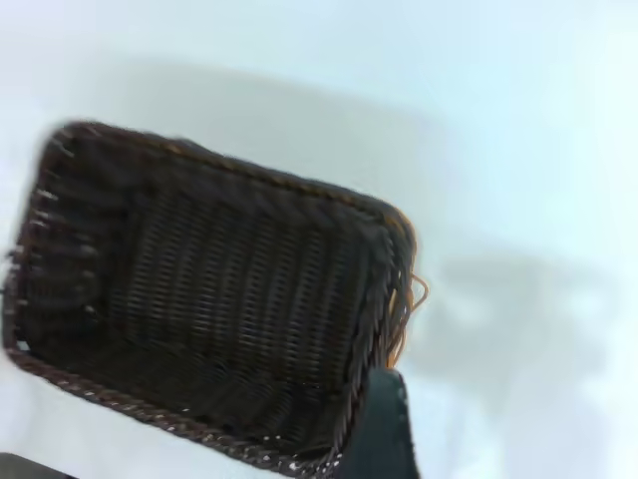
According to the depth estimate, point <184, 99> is 0.584 metres from the camera.
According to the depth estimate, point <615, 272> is 0.513 metres from the camera.
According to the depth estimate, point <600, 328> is 0.514 metres from the camera.
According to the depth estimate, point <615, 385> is 0.509 metres from the camera.
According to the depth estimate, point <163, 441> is 0.573 metres from the camera.
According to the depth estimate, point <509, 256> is 0.528 metres from the camera.
